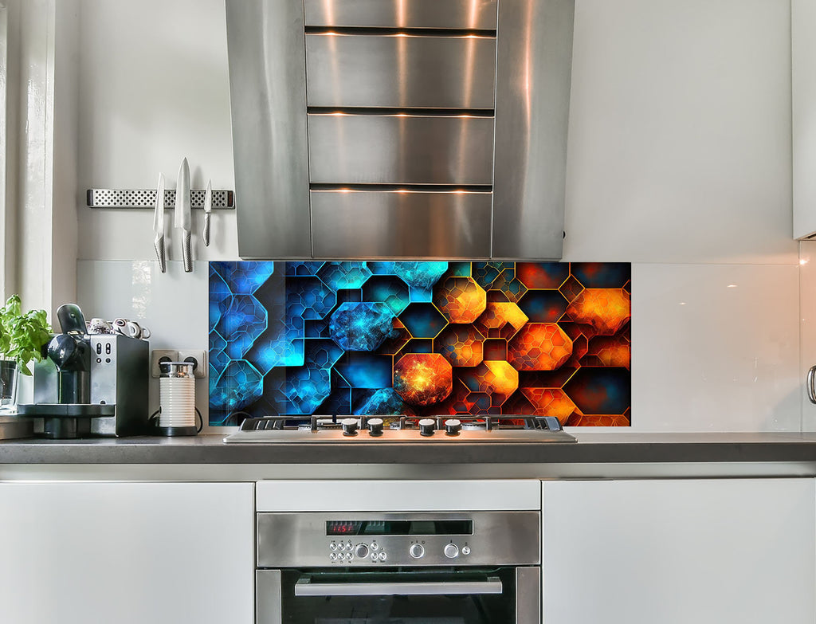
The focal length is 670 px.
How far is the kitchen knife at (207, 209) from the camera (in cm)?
203.5
